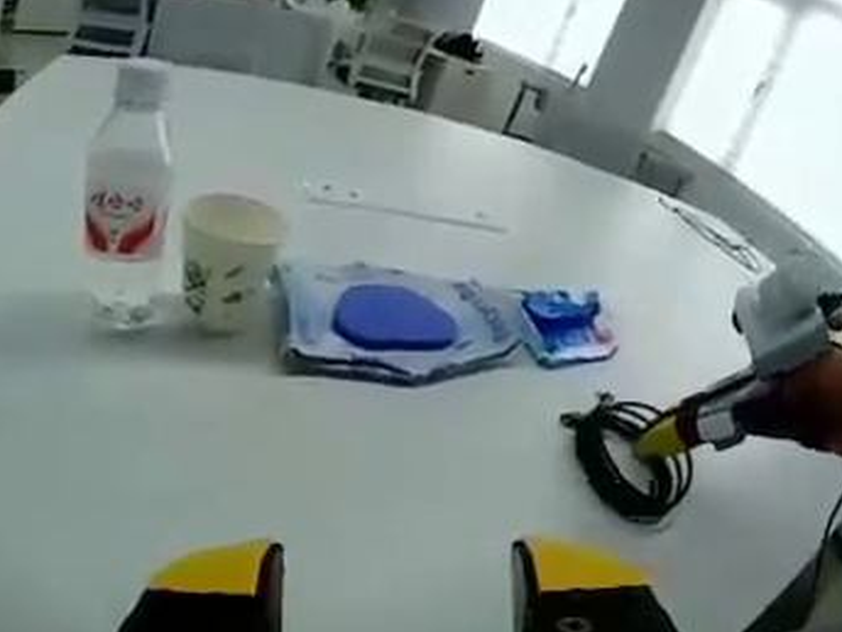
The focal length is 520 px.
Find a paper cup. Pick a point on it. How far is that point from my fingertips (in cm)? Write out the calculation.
Where the fingertips would meet: pixel (389, 518), depth ≈ 12.4 cm
Paper cup: pixel (233, 236), depth ≈ 32.6 cm
Ahead = object depth − fingertip depth = 32.6 − 12.4 = 20.2 cm
Right of the fingertips ≈ -10.7 cm
Down from the fingertips ≈ -10.5 cm
Straight-line distance = √(ahead² + right² + down²) = √(20.2² + (-10.7)² + (-10.5)²) = 25.2 cm
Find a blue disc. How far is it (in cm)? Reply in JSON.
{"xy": [380, 317], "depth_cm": 41.1}
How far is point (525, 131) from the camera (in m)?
3.232
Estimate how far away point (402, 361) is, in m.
0.385
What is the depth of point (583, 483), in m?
0.350
